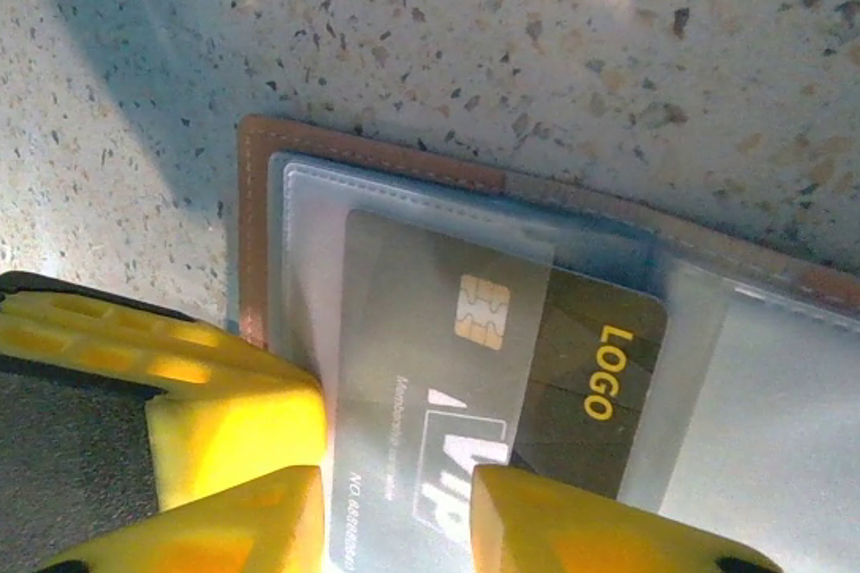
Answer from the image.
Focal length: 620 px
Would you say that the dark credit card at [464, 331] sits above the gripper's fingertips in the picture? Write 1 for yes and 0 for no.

1

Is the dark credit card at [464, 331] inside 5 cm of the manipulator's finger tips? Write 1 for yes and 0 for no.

1

